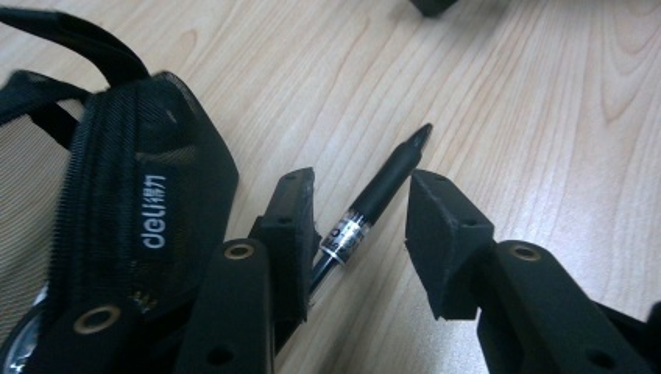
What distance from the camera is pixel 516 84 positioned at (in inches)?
6.46

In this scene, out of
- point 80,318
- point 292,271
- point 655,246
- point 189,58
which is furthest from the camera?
point 189,58

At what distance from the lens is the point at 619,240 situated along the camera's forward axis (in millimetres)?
128

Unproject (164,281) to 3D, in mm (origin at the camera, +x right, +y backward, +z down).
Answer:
(-33, -67, 19)

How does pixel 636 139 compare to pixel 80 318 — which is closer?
pixel 80 318

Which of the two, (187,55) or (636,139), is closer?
(636,139)

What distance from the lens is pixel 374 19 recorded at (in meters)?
0.193

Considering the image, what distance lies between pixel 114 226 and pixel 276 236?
3.4 cm

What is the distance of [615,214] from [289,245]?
0.441ft

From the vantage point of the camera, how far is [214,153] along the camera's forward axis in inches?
4.63

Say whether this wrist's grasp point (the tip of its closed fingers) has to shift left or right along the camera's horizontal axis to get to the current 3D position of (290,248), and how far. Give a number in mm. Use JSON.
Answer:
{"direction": "left", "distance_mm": 19}

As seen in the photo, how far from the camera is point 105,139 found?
8.3 centimetres

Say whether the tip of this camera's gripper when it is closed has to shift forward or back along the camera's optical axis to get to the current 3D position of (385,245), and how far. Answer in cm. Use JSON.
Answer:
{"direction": "forward", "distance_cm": 2.2}

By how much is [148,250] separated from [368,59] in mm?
146

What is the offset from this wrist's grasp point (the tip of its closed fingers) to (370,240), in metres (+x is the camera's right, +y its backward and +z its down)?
(0.006, -0.023, 0.014)

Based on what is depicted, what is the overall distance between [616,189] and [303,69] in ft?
0.501

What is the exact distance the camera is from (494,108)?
15.9cm

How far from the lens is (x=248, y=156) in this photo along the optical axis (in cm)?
16.0

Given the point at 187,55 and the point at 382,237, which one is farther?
the point at 187,55

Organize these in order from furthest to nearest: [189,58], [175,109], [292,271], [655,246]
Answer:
[189,58], [655,246], [175,109], [292,271]

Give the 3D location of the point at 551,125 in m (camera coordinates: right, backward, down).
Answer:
(0.100, -0.153, -0.028)

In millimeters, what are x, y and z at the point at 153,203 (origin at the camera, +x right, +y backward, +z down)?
(-41, -78, 4)

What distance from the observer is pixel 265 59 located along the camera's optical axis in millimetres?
186

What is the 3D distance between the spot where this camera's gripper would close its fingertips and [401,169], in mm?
36

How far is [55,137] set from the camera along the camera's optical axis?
12.3cm

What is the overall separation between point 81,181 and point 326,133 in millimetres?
106

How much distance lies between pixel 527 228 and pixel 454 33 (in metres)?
0.112
